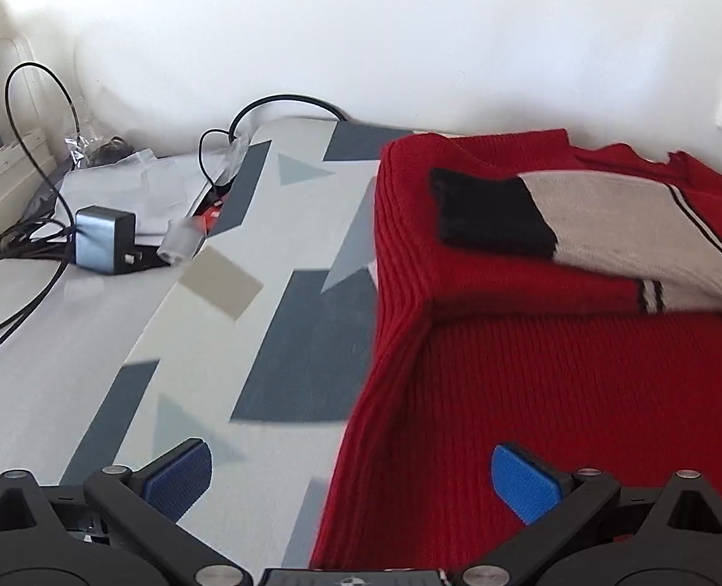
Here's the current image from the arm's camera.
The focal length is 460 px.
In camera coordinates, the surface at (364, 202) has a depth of 38.7 cm.
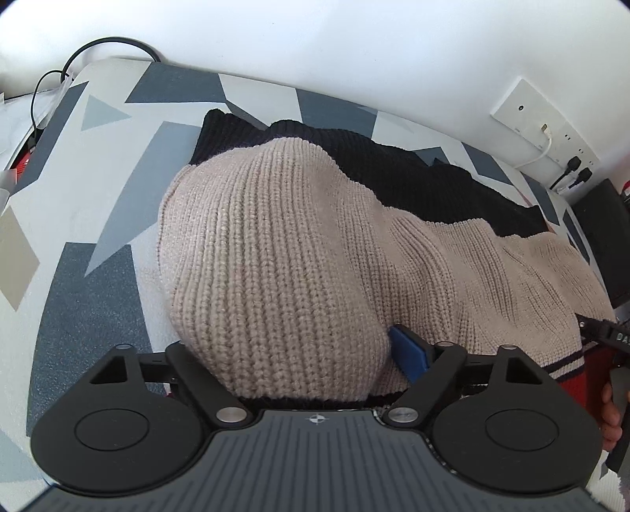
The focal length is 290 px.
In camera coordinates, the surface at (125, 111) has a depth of 20.7 cm.
